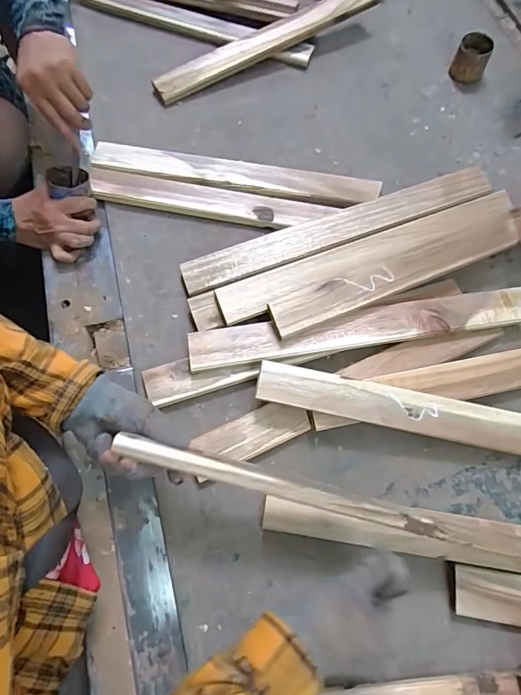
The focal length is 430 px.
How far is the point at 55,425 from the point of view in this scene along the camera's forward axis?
409 mm

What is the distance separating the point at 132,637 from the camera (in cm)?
45.0

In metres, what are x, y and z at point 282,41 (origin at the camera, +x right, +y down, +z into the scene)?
(0.041, -0.556, 0.781)

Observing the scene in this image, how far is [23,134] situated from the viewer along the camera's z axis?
66.1 cm

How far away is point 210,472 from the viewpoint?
0.399m

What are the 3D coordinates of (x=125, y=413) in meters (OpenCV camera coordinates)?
(-0.130, 0.064, 0.415)

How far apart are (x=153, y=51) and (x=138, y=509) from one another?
0.776m

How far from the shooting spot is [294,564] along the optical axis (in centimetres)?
49.1

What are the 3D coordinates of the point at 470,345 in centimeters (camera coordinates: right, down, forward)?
(28.3, -0.3, 58.1)

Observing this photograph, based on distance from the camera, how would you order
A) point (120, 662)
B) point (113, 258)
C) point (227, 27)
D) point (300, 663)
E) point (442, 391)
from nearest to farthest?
point (300, 663) < point (120, 662) < point (442, 391) < point (113, 258) < point (227, 27)

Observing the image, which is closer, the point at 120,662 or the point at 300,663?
the point at 300,663

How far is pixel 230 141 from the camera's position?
2.371 feet

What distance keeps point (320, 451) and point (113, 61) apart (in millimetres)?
761

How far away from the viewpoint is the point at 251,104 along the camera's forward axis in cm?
75.2

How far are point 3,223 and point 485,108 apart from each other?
0.830 metres

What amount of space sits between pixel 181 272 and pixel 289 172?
24.2cm

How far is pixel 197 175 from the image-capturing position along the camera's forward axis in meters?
0.663

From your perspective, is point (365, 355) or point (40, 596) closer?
point (40, 596)

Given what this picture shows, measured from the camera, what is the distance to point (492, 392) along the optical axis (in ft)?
1.816

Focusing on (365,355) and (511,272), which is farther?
(511,272)

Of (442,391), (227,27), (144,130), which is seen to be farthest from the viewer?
(227,27)

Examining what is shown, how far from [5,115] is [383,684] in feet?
2.843

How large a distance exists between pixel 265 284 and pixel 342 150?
1.053 ft
